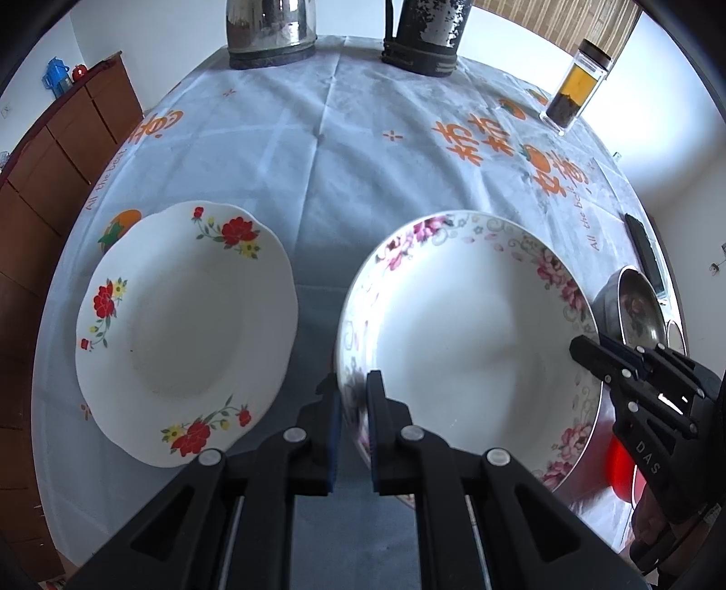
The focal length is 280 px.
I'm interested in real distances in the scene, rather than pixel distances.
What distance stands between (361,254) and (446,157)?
156 mm

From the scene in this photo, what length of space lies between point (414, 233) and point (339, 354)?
3.08 inches

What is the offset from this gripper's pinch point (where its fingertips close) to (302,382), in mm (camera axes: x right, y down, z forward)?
(-32, 10, 36)

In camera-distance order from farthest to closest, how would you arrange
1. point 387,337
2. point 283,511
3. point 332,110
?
point 332,110 > point 387,337 > point 283,511

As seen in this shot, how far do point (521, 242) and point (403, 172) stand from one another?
12.9cm

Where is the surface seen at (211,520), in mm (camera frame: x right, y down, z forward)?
(-34, 51, 46)

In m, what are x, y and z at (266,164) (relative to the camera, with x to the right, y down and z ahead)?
(-0.082, -0.135, 0.223)

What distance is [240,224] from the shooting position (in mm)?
168

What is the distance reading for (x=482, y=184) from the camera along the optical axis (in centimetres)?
24.0

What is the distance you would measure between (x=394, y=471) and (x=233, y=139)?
314mm

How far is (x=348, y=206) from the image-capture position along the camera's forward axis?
0.698 ft

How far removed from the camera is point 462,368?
15.2 centimetres

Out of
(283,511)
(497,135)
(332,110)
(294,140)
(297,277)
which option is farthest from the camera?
(497,135)

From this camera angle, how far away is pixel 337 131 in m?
0.245

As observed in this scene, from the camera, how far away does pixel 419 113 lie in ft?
0.896

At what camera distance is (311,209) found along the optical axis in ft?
0.684

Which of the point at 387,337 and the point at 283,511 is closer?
the point at 283,511

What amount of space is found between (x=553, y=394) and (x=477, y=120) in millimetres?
346

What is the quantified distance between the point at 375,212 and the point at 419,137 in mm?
128

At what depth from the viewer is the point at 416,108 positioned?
0.910 feet

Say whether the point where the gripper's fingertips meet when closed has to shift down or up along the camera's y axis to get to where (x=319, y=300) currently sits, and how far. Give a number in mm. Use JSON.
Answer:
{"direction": "up", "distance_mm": 41}

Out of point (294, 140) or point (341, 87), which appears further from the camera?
point (341, 87)

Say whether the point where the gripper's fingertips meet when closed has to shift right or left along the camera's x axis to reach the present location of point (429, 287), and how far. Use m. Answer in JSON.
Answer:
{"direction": "right", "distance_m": 0.044}

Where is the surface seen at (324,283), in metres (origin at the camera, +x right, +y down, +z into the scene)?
(-0.021, -0.018, 0.189)

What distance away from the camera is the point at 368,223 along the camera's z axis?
209 mm

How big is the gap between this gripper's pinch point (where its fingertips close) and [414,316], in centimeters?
5.1
